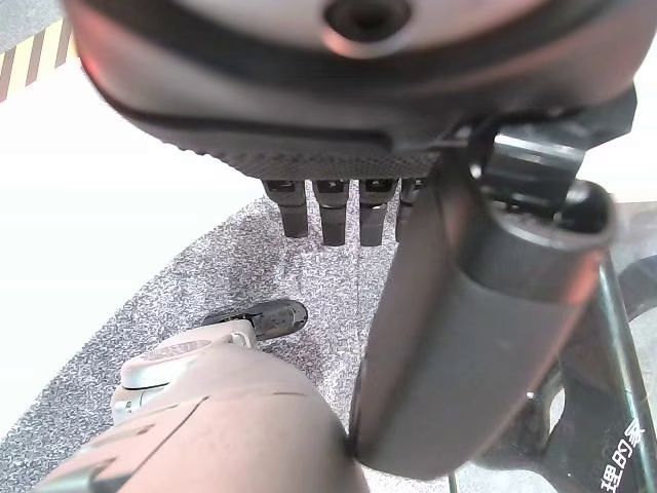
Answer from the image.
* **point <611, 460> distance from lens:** 13.4 inches
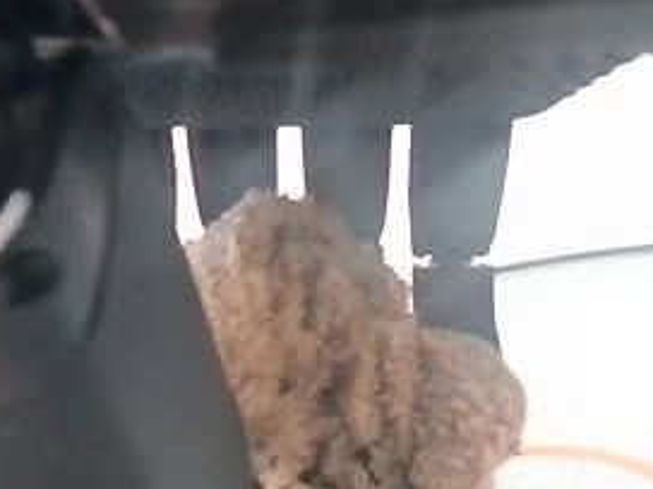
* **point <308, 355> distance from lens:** 3.6 inches
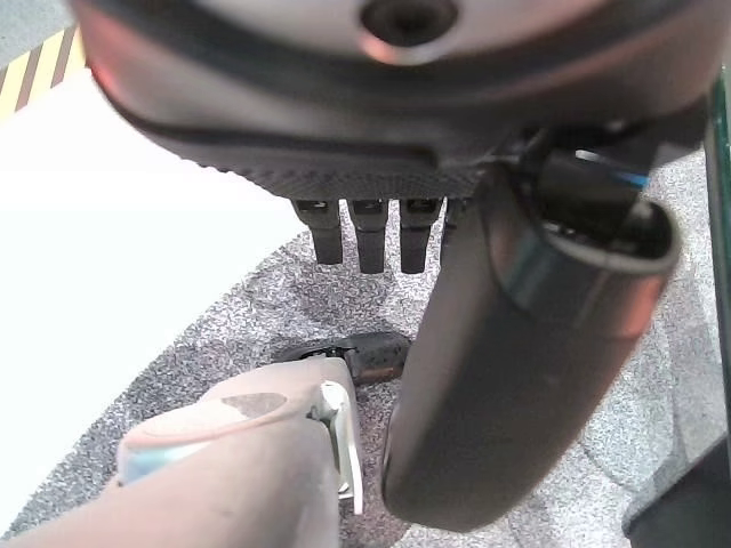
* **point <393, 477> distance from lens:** 3.6 inches
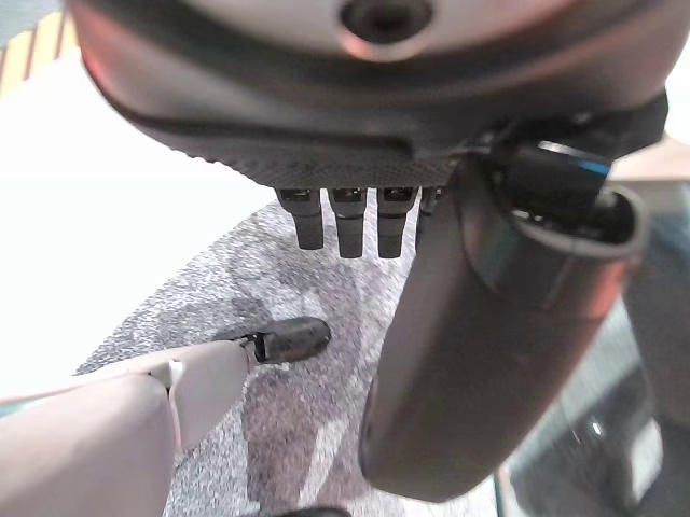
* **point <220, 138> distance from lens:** 2.4 inches
